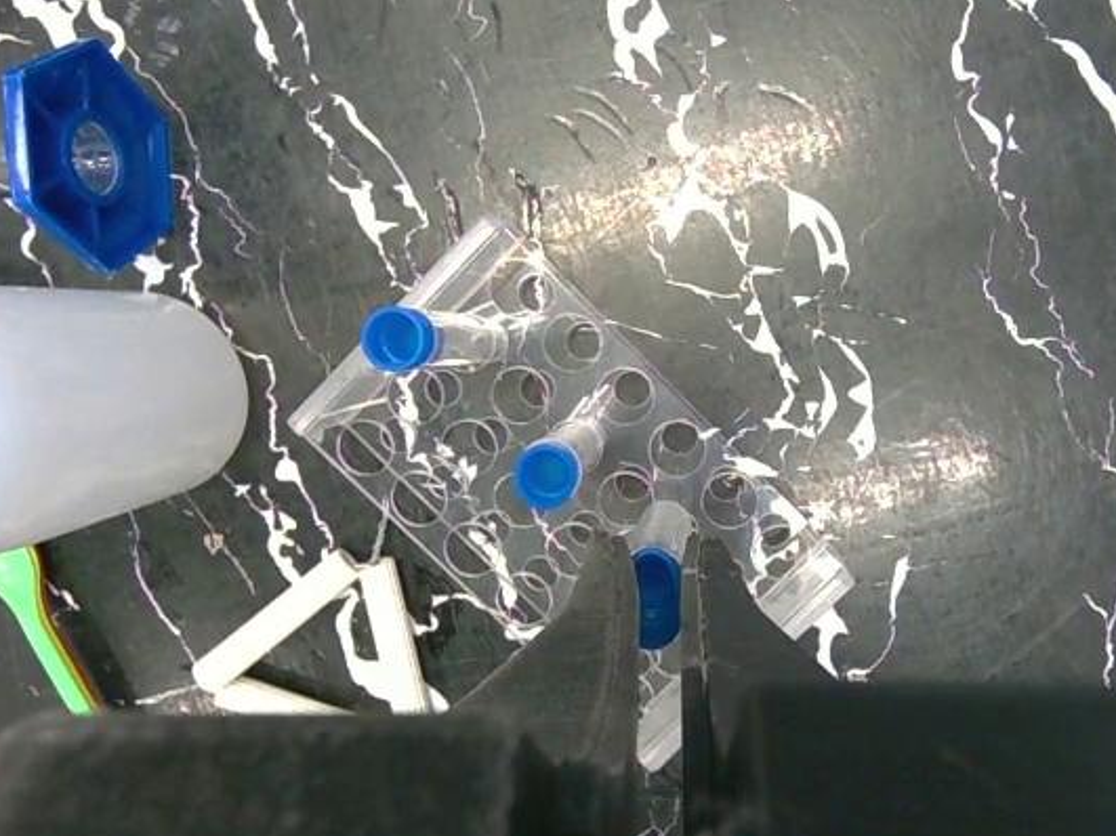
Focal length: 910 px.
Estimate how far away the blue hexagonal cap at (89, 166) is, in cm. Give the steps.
Actual size ≈ 5.5 cm
Edge pixels: (76, 42), (100, 270)
Apparent size = sqrt((100 - 76)^2 + (270 - 42)^2) = 229 px
Depth = focal length * actual size / apparent size = 910 * 5.5 / 229 = 21.9 cm
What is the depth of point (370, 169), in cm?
25.7
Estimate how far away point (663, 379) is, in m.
0.259
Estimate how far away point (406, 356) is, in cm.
18.2
